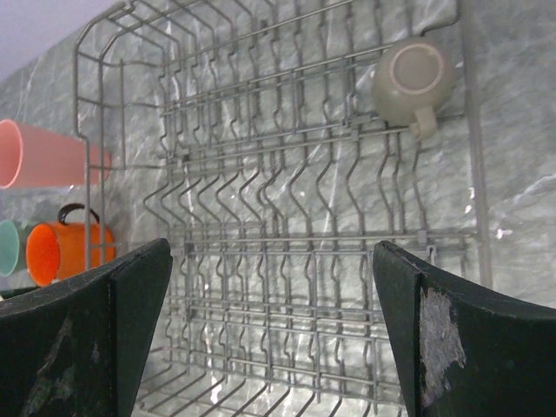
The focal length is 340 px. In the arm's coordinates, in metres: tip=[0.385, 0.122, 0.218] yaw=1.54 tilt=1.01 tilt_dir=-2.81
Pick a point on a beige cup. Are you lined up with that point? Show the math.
Beige cup: pixel (413, 82)
Where the gripper would land if lowered straight down: (384, 230)
Gap right in the image ≈ 0.036 m
Gap up in the image ≈ 0.119 m
Image right, in the arm's axes = (cos(yaw), sin(yaw)) = (cos(1.54), sin(1.54)) = (0.031, 1.000)
Image up, in the arm's axes = (-sin(yaw), cos(yaw)) = (-1.000, 0.031)
Move = gap right × image right + gap up × image up = 0.036 × (0.031, 1.000) + 0.119 × (-1.000, 0.031) = (-0.118, 0.040) m
Goal = tip + move = (0.385, 0.122) + (-0.118, 0.040) = (0.267, 0.162) m
Length of the move = √((-0.118)² + 0.040²) = 0.125 m
Lined up (within 0.02 m)? 0.125 ≥ 0.02, so no
